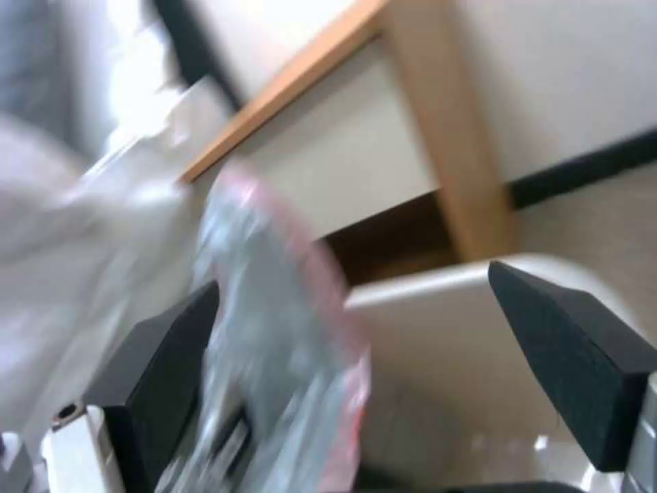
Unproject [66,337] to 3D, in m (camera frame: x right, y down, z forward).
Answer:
(-0.324, 0.083, 0.407)

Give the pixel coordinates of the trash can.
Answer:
(438, 288)

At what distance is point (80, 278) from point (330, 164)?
0.338 metres

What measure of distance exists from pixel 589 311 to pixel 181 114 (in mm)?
686

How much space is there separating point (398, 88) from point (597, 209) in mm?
485

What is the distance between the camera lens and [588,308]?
0.087 metres

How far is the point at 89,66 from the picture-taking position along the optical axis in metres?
0.628

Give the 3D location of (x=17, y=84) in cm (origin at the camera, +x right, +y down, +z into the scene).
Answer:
(-50.7, -19.9, 53.8)

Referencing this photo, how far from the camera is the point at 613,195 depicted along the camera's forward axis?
23.20 inches

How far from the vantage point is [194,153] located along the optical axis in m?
0.648

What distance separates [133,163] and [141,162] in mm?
14

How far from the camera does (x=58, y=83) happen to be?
0.597m

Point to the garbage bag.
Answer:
(274,328)

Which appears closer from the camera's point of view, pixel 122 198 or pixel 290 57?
pixel 122 198

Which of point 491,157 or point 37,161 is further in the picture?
point 491,157

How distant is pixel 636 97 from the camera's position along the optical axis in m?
0.548

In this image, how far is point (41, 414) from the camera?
0.379 metres

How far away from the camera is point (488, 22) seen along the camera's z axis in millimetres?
566

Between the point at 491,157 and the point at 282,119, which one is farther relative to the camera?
the point at 491,157
